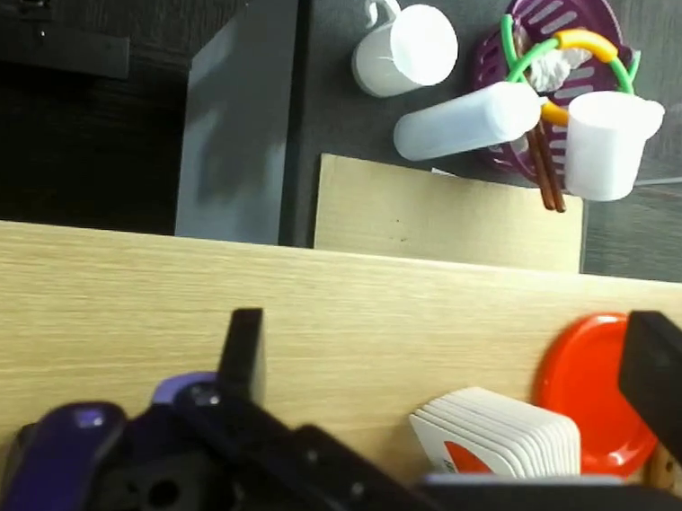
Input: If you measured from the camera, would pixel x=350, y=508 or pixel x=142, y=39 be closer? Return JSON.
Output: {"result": "pixel x=350, y=508"}
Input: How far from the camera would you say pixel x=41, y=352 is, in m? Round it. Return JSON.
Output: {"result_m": 0.35}
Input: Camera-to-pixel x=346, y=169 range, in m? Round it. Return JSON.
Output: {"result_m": 0.66}
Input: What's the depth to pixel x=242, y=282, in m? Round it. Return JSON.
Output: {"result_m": 0.39}
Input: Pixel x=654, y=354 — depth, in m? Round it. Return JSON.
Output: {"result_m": 0.15}
